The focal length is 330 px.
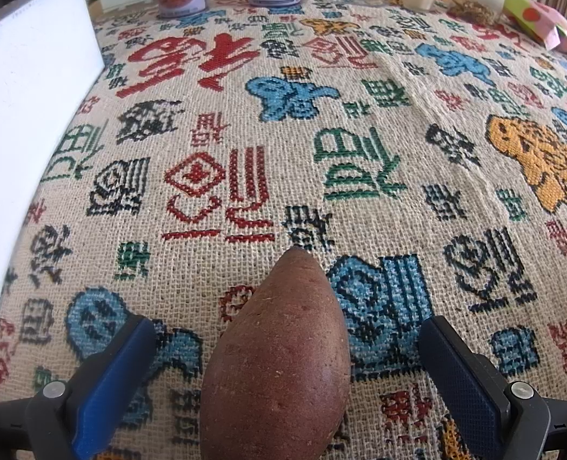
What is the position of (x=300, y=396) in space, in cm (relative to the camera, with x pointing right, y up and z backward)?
(0.4, -3.9, -7.2)

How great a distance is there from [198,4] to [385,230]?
0.355 m

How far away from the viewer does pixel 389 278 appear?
0.407 ft

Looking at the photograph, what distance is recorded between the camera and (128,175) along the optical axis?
0.527 ft

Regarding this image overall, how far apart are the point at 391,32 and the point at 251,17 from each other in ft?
0.486

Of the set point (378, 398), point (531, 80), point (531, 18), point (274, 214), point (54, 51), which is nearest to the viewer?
point (378, 398)

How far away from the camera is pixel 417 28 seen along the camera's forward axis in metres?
0.292

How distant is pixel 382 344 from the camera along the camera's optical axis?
10.9 centimetres

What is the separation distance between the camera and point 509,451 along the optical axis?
4.5 cm

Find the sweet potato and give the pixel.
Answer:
[277,383]

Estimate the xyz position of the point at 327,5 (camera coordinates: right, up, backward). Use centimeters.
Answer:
(5.1, 26.0, -32.0)

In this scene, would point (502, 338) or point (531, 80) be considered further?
point (531, 80)

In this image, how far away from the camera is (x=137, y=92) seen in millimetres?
214

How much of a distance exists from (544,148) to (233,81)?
22.5 centimetres

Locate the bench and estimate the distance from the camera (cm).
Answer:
(234,96), 20.2 cm

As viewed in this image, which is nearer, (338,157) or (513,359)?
(513,359)

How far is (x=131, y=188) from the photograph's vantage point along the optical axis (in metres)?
0.156

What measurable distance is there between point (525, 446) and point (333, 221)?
0.112m

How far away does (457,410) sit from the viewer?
0.249ft
